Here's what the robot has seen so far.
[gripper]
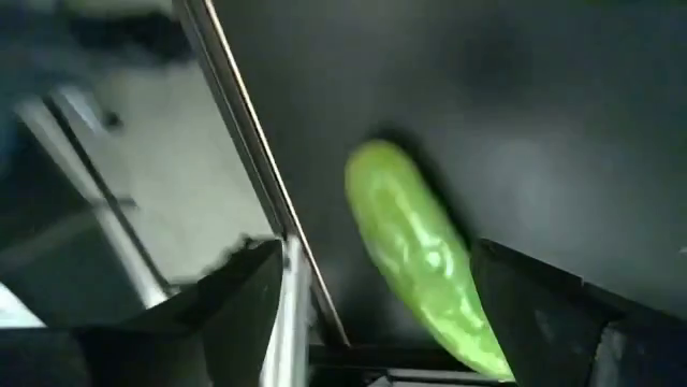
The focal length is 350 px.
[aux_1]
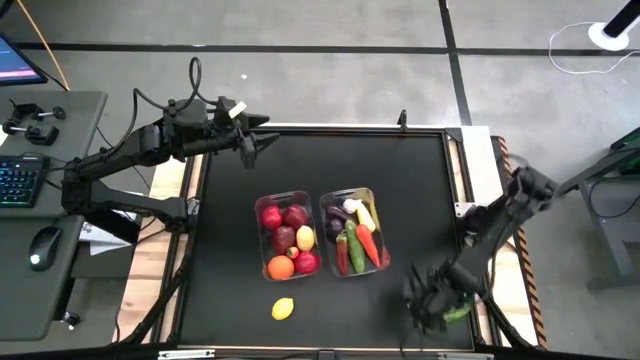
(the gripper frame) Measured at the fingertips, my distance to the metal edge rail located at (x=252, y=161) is 6.4 in.
